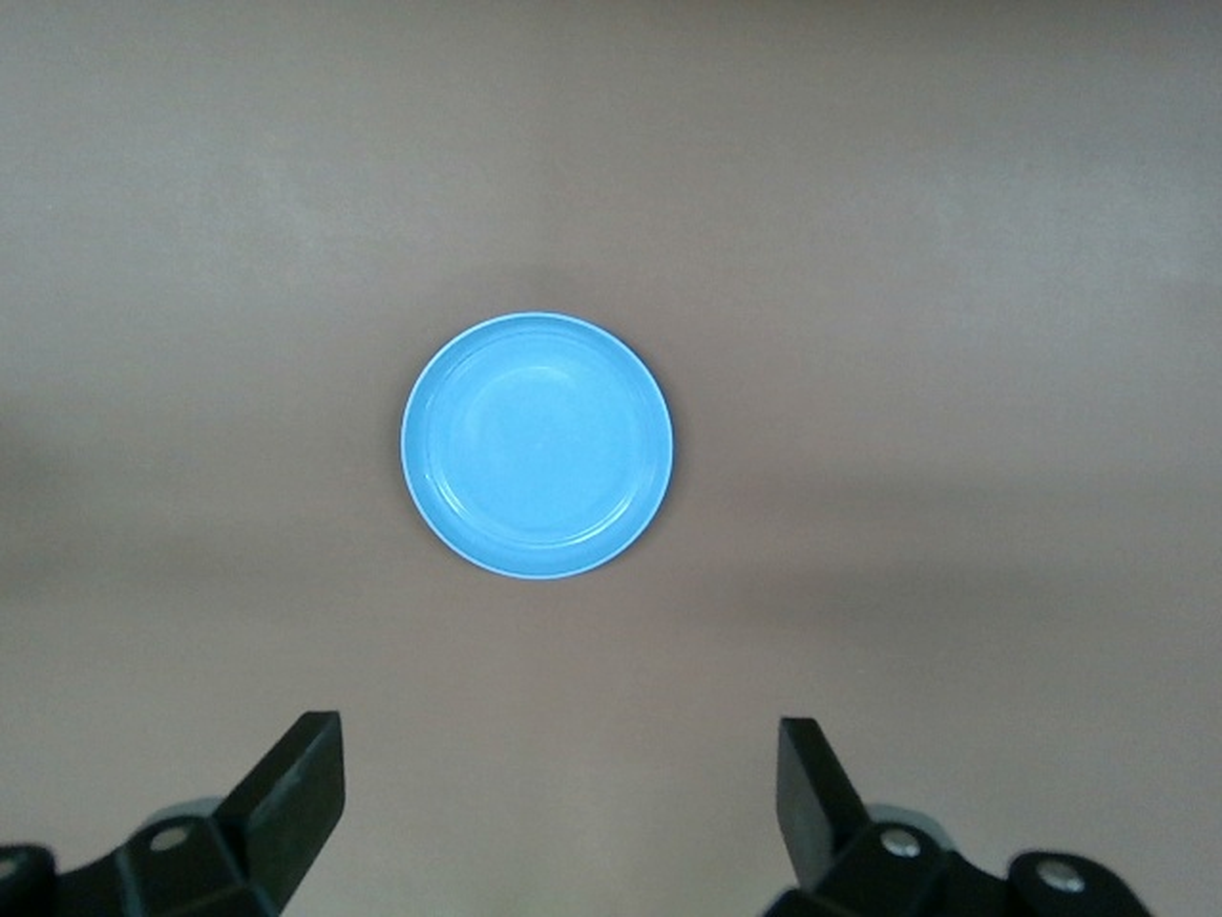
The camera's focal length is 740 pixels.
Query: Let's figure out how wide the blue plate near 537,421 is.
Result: Approximately 199 millimeters
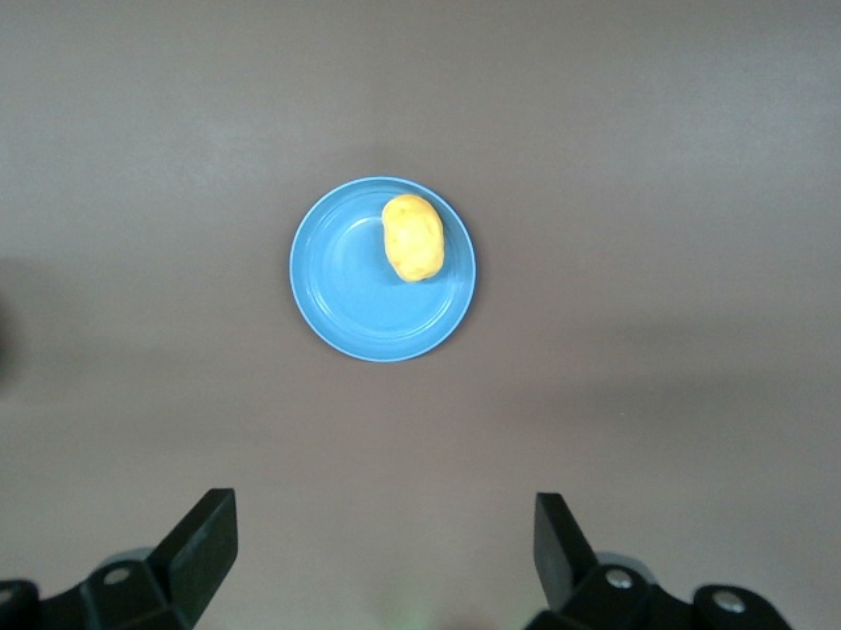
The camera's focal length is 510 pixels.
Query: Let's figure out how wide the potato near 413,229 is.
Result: Approximately 60 millimeters
